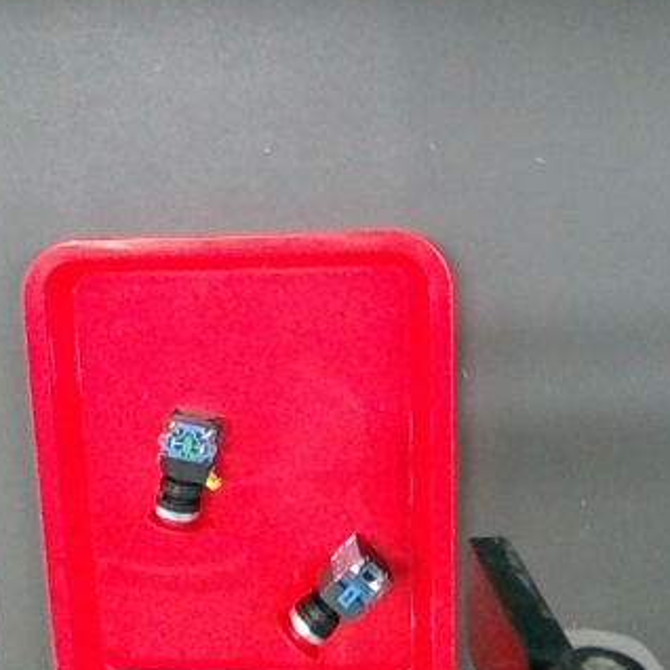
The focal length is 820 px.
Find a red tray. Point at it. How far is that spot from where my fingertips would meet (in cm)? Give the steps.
Where the fingertips would meet: at (231, 593), depth: about 16.4 cm
Red tray: at (306, 338), depth: about 52.9 cm
Ahead = object depth - fingertip depth = 52.9 - 16.4 = 36.5 cm
Right of the fingertips: about 2.6 cm
Down from the fingertips: about -2.8 cm
Distance = sqrt(ahead^2 + right^2 + down^2) = sqrt(36.5^2 + 2.6^2 + (-2.8)^2) = 36.7 cm
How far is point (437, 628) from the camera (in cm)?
53.6
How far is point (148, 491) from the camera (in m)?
0.552
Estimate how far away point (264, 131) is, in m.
0.513
